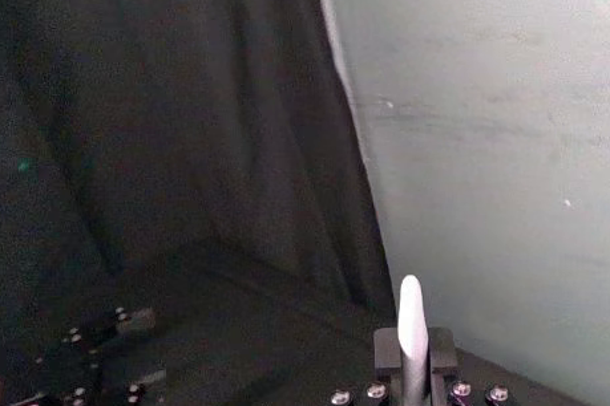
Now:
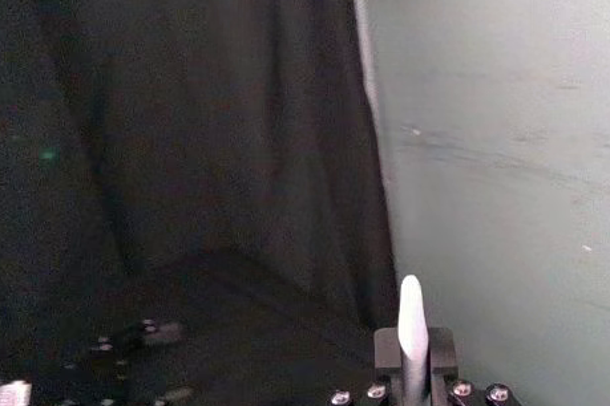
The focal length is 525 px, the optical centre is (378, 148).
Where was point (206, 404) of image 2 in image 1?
[190, 391]
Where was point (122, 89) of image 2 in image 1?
[85, 86]
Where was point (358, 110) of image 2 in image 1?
[329, 88]
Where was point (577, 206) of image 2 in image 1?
[554, 161]
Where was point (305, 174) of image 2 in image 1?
[282, 158]
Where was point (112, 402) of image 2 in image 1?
[84, 391]
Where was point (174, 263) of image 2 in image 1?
[158, 259]
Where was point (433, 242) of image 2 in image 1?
[418, 214]
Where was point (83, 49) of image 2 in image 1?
[38, 48]
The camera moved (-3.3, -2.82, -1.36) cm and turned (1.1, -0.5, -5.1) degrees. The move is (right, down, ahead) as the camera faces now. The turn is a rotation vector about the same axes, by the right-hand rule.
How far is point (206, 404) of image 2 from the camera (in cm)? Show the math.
Match in image 1: (190, 391)
Lens distortion: small
Corrected for the turn = (190, 391) rotated by (-1.1, 0.5, 5.1) degrees = (172, 385)
Parallax in x = 172 - 206 = -34 px
Pixels from centre = 172 - 378 = -206 px
Depth = (focal length * move right - pixels from centre * move ahead) / parallax = (525 * (-3.3) - (-206) * (-1.36)) / (-34) = (-1732.5 - 280.16) / (-34) = -2012.66 / (-34) = 59.2 cm
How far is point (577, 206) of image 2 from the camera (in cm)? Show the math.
Match in image 1: (554, 161)
Lens distortion: small
Corrected for the turn = (554, 161) rotated by (-1.1, 0.5, 5.1) degrees = (557, 187)
Parallax in x = 557 - 577 = -20 px
Pixels from centre = 557 - 378 = 179 px
Depth = (focal length * move right - pixels from centre * move ahead) / parallax = (525 * (-3.3) - 179 * (-1.36)) / (-20) = (-1732.5 - (-243.44)) / (-20) = -1489.06 / (-20) = 74.5 cm
